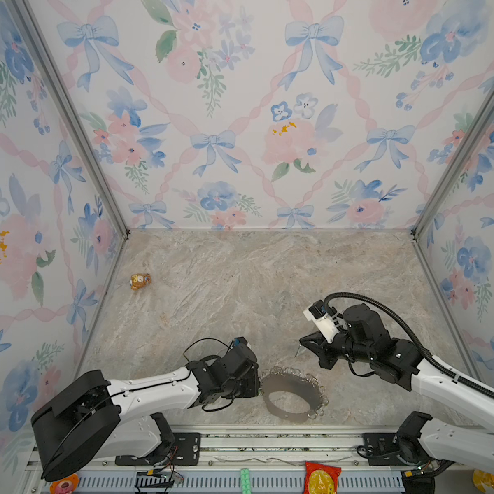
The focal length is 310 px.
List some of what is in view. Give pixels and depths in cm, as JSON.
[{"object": "small brown bear toy", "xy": [137, 281], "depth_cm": 103.7}]
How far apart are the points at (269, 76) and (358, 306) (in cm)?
65.7
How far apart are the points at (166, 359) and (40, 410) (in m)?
0.46
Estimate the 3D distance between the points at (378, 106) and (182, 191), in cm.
69.4
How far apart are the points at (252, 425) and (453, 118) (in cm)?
105.5
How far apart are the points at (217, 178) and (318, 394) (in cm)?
76.2
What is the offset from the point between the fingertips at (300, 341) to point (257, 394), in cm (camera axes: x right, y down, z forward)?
-11.0, 11.7, -4.0
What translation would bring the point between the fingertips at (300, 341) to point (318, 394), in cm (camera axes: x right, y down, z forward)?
5.7, 15.8, 5.6
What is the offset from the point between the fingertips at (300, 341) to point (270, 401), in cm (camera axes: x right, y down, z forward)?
-7.4, 17.6, 4.8
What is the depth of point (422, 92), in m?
0.87
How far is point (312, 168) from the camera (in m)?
1.06
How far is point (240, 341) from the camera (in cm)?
81.1
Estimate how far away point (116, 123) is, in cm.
92.9
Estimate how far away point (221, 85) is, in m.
0.86
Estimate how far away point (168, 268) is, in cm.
111.9
